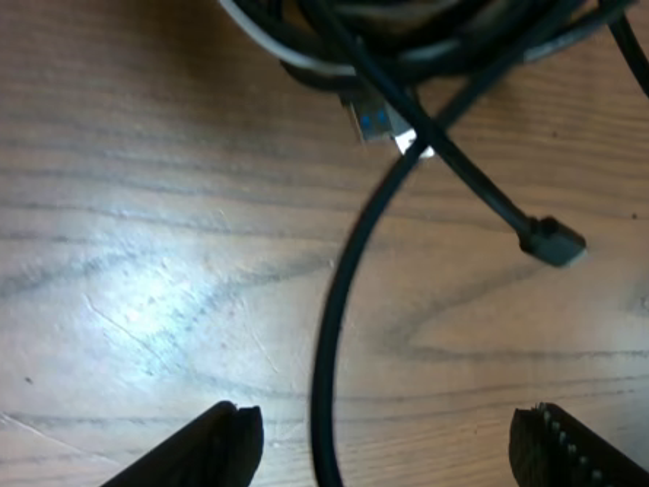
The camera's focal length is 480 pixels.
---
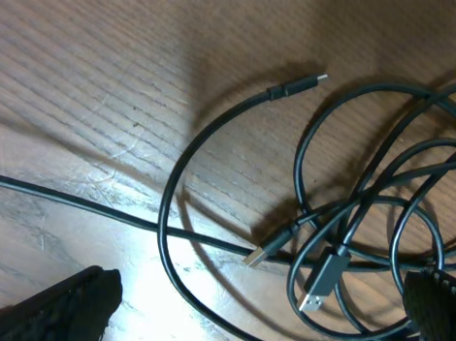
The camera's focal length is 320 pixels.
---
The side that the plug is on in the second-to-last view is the right.
